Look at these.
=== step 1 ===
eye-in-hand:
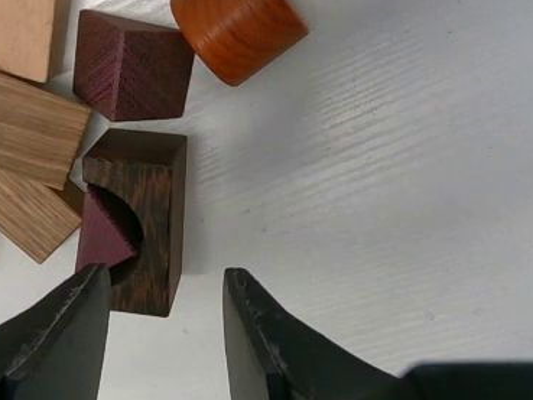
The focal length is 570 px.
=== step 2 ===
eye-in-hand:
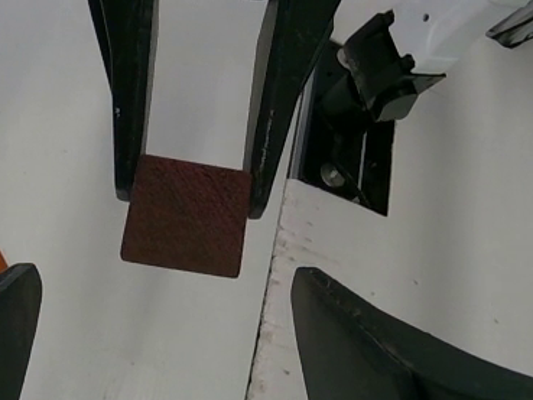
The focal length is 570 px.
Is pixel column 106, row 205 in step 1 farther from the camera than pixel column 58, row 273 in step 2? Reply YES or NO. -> NO
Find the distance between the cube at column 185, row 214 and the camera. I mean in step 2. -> 14.4cm
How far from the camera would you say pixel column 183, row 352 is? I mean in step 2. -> 48.4cm
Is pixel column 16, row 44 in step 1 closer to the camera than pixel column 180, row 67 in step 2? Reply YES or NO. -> YES
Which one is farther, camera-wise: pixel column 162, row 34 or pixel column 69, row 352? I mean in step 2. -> Pixel column 162, row 34
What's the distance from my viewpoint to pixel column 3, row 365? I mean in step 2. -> 11.6cm
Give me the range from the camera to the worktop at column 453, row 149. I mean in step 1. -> 20.0cm
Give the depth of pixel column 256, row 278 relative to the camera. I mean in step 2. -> 54.5cm
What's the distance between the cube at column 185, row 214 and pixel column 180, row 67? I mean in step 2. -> 47.4cm
